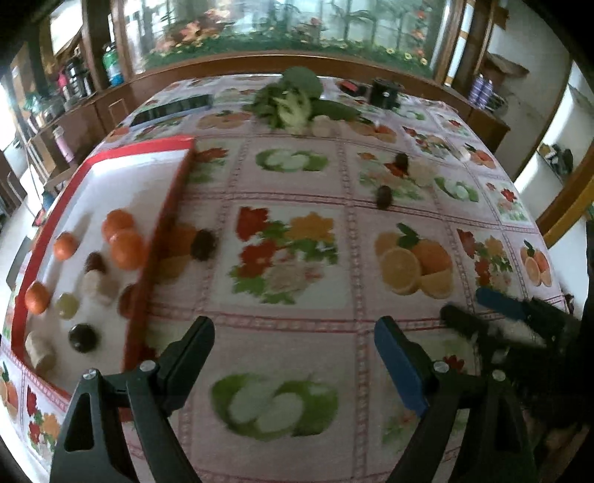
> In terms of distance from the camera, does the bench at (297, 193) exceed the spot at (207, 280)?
Yes
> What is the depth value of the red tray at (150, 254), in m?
0.150 m
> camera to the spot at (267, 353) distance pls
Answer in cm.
14.5 cm
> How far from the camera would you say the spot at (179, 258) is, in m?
0.178 m
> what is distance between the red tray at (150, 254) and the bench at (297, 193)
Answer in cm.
14.7 cm
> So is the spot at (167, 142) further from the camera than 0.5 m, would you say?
No
